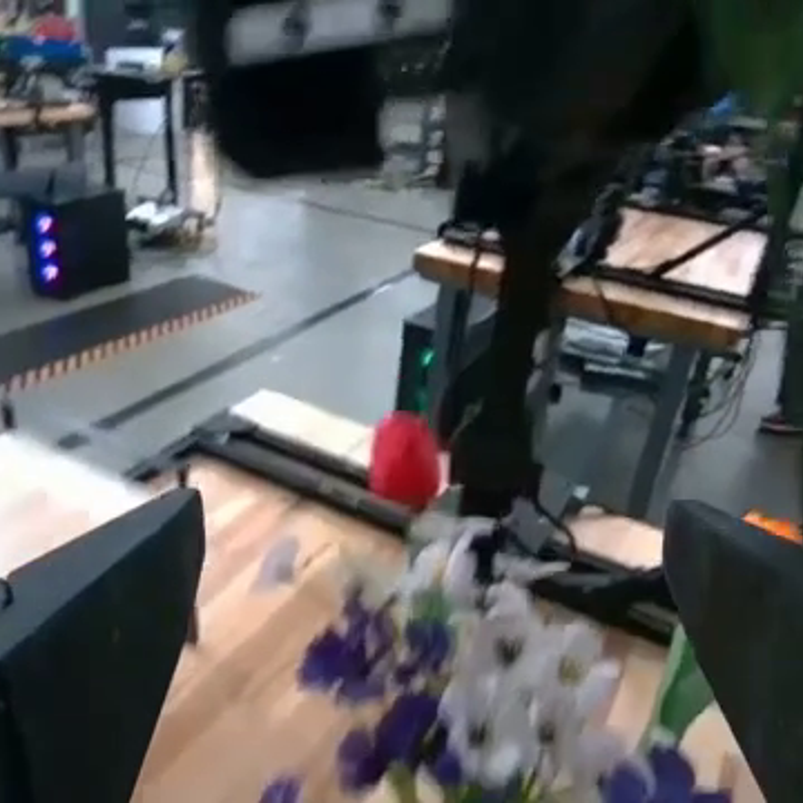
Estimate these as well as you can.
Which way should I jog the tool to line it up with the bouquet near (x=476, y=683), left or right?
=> Right
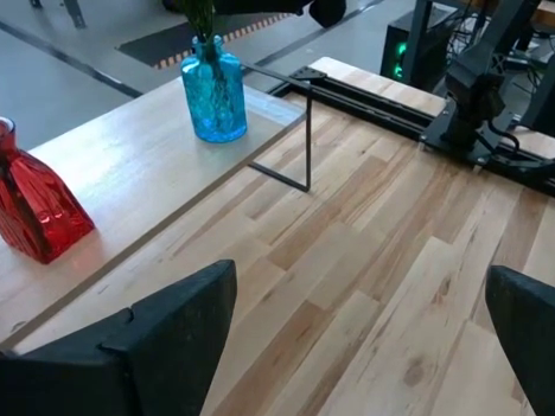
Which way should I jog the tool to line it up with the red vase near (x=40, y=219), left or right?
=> Left
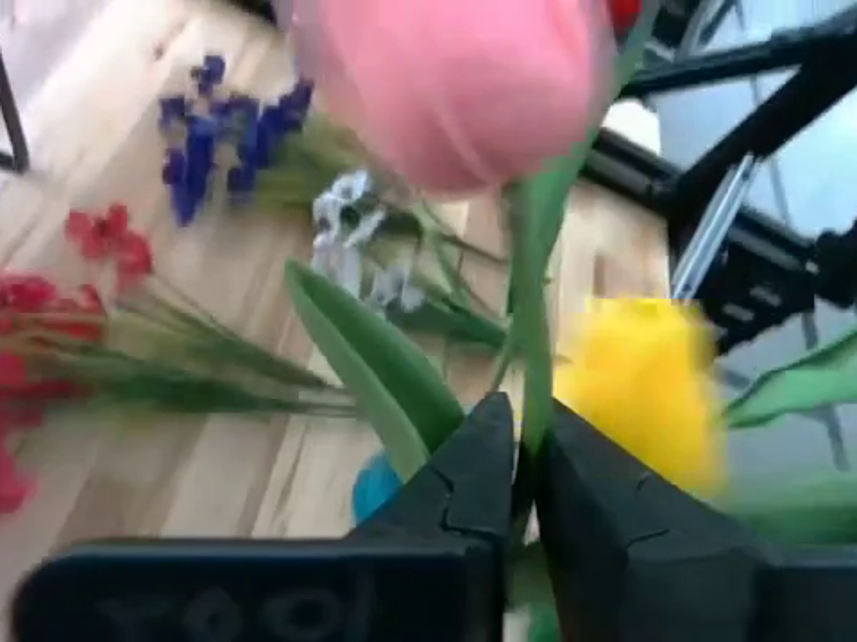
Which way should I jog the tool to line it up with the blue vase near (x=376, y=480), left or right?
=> Left
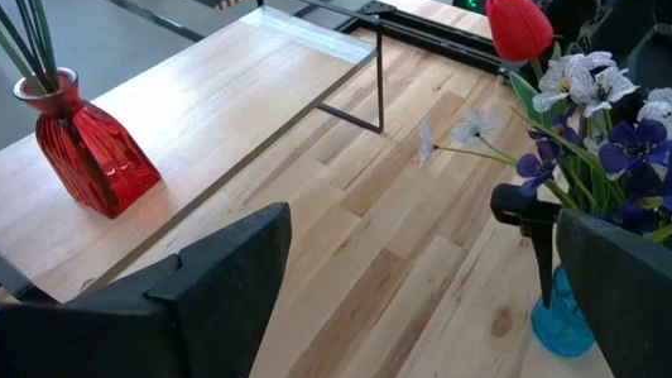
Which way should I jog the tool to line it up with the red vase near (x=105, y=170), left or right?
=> Left
